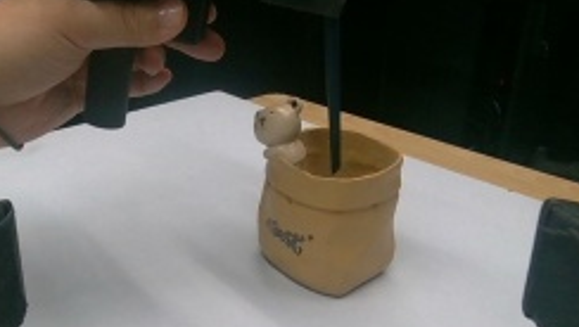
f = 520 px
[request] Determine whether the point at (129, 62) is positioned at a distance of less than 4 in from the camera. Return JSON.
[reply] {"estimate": false}
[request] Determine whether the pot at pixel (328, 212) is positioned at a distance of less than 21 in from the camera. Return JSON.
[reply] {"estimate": true}
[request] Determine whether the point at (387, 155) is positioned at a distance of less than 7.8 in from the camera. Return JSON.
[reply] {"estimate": false}
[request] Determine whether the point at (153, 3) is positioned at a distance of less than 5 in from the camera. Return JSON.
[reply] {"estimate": false}
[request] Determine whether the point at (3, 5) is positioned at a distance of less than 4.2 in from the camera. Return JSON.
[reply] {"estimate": false}
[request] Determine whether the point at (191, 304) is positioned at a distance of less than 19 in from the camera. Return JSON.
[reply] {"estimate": true}
